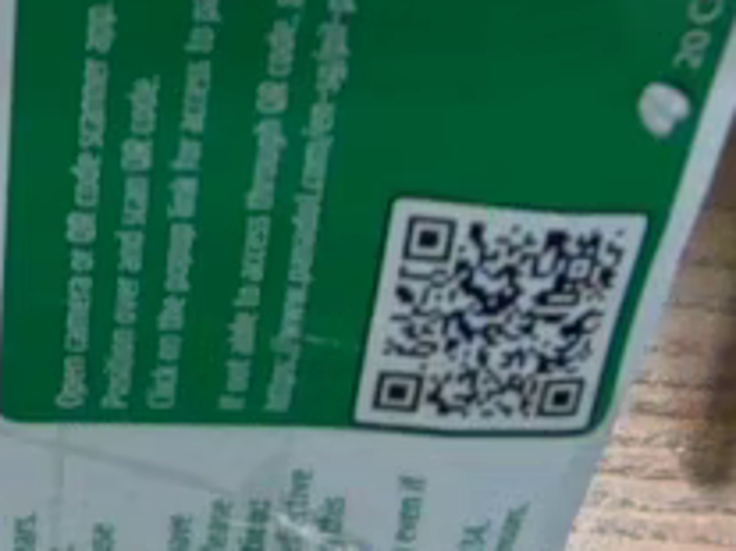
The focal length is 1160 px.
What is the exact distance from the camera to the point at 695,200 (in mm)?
63

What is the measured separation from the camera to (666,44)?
0.058 metres

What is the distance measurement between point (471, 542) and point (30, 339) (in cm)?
2.9

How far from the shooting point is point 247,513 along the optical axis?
0.225ft

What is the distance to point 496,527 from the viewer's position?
2.85 inches

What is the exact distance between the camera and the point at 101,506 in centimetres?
6.7

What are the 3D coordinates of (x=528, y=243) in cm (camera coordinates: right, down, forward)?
(0.8, -0.2, 6.2)

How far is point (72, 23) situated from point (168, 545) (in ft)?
0.107

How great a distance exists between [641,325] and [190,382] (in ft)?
0.081

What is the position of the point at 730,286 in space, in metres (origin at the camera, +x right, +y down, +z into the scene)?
(0.029, 0.001, 0.103)

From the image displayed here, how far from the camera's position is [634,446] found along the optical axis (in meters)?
0.111

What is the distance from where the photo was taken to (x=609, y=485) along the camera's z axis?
0.371 feet

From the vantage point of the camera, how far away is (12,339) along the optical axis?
0.196 ft

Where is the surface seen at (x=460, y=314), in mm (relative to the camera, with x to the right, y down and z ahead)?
(5, 2, 64)

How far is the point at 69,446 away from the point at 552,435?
2.7 cm

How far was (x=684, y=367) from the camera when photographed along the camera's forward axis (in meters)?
0.107
